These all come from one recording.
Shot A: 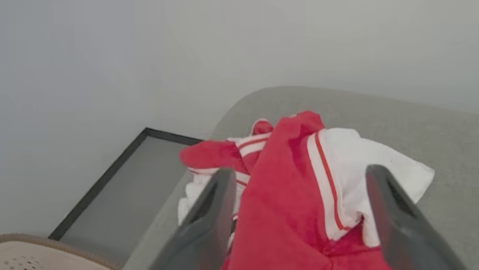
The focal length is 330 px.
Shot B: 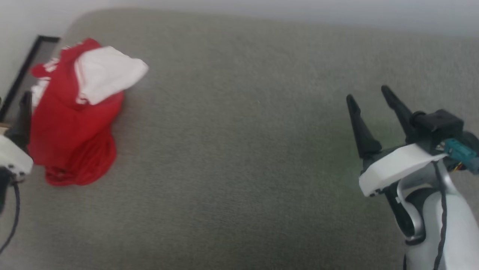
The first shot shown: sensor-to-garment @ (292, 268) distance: 0.19 meters
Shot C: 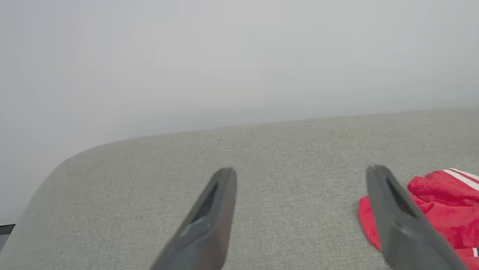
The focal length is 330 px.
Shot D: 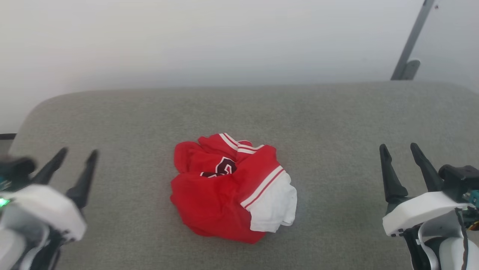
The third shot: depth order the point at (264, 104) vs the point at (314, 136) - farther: the point at (264, 104)
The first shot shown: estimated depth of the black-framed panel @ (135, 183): 0.78 meters
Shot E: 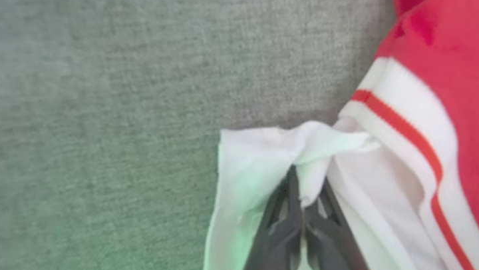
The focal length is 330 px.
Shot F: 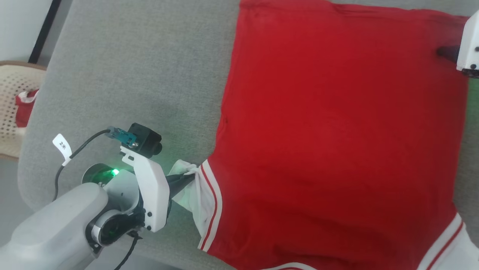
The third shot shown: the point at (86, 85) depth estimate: 0.58 meters
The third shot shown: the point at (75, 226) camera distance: 0.39 meters
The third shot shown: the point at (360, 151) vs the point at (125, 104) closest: the point at (360, 151)
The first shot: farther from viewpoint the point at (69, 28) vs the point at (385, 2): the point at (69, 28)
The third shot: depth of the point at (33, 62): 0.55 meters
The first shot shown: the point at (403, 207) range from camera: 0.08 meters
